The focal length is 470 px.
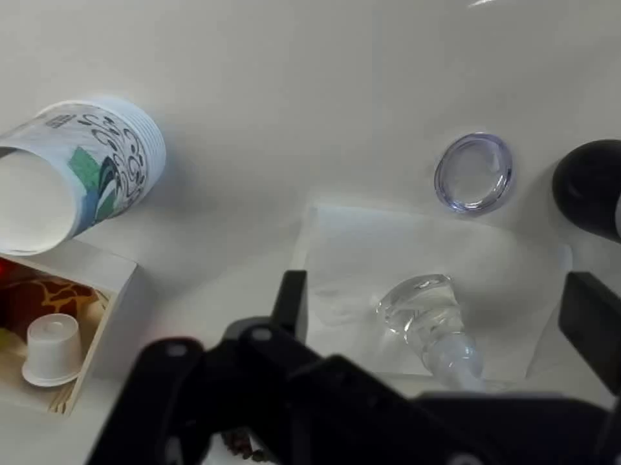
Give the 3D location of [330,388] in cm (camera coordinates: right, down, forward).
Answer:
(0.4, 2.9, 8.9)

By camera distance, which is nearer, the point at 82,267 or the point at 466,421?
the point at 466,421

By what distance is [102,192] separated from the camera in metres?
0.288

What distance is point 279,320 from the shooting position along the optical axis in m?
0.126

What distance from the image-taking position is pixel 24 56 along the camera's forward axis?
1.262 feet

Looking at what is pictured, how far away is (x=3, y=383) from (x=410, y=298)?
0.371 m

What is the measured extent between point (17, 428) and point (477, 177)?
518 millimetres

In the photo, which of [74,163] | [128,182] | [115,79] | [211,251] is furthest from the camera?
[211,251]

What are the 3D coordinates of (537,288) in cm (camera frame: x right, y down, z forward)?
(25.0, 6.2, 50.6)

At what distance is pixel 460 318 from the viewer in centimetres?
45.9

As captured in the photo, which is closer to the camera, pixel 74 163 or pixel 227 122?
pixel 74 163

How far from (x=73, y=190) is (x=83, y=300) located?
21.7 cm

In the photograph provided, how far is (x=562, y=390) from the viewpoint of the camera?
56.1 cm

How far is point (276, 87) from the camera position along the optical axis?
1.352ft

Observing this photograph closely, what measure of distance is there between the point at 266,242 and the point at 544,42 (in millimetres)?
317

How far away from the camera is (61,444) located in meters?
0.505

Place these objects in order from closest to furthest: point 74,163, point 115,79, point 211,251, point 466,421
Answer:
1. point 466,421
2. point 74,163
3. point 115,79
4. point 211,251

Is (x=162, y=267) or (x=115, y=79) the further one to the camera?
(x=162, y=267)

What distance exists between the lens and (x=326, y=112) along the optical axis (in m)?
0.423

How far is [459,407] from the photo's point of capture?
0.091 metres

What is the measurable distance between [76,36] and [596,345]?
1.342 feet

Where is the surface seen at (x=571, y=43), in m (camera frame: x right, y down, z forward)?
(0.242, -0.176, 0.425)

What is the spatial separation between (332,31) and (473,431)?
380 mm
